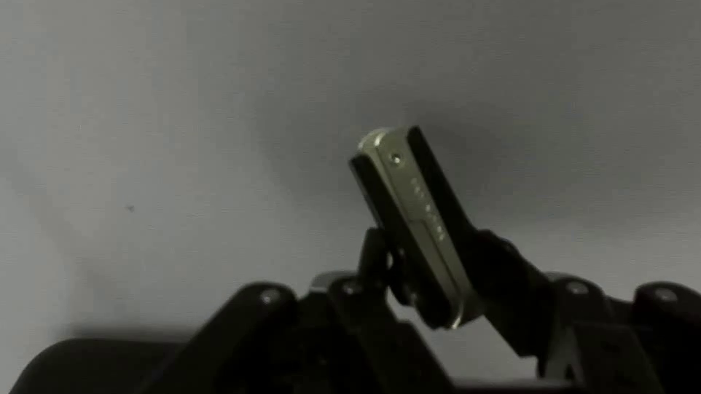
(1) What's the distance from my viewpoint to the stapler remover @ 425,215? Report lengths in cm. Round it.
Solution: Approximately 15 cm.
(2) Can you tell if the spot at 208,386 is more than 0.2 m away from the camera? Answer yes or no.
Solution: No.
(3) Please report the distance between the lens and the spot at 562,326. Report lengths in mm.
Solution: Approximately 109 mm.
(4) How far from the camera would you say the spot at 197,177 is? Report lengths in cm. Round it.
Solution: Approximately 18 cm.
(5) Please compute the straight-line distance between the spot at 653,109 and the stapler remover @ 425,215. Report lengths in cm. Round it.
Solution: Approximately 7 cm.
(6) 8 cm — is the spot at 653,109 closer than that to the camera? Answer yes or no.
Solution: No.
